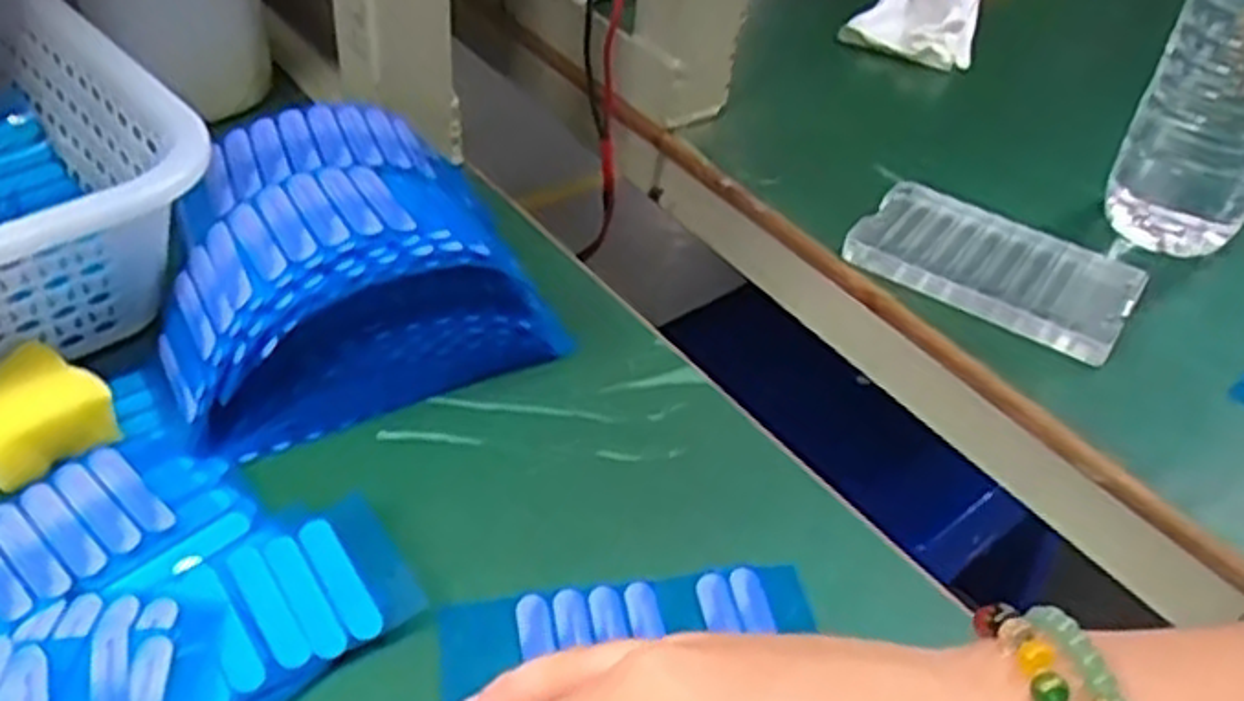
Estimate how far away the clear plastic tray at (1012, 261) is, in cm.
48.9
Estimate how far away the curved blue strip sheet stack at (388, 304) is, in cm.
41.7
